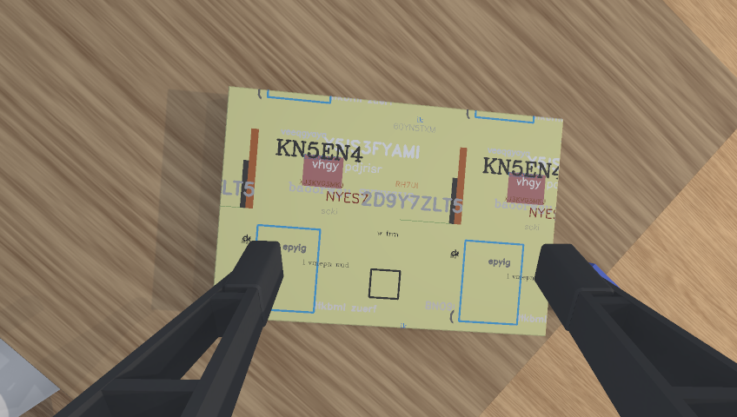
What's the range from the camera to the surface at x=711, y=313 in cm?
110.2 centimetres
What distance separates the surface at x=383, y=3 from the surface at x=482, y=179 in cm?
16.2 centimetres
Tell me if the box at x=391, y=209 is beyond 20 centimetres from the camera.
yes
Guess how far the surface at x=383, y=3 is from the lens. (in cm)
30.8 centimetres
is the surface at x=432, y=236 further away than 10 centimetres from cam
yes
